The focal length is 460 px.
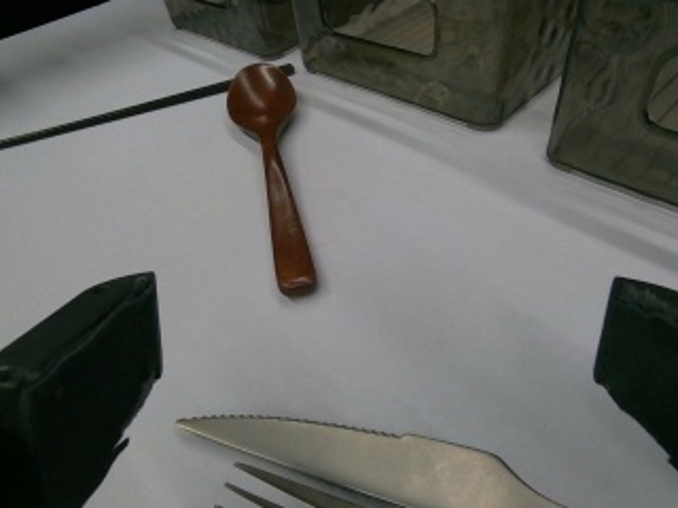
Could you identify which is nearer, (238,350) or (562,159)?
(238,350)

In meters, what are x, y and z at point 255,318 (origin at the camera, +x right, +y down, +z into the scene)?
(-0.032, 0.024, 0.174)

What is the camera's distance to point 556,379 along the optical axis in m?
0.14

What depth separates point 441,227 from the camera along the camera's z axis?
0.19 meters

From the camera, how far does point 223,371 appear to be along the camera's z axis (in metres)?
0.16

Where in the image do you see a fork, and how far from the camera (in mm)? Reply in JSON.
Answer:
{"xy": [278, 483], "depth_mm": 131}

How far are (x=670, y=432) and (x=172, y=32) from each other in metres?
0.45

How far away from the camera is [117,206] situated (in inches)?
9.39

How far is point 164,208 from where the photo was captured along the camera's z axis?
231mm

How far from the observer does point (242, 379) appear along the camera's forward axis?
15.7cm

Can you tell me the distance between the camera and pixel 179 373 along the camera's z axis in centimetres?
16.3

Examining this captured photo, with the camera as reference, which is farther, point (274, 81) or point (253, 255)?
point (274, 81)

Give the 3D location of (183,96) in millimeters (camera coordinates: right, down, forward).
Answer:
(-107, -108, 313)

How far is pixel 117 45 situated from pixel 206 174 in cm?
25.2

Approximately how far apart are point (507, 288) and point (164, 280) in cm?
13.8

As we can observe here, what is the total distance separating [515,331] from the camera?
0.501 ft

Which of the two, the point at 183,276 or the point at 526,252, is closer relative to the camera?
the point at 526,252

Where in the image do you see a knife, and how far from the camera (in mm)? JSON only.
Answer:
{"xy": [380, 454], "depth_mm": 132}

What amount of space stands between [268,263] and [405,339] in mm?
68
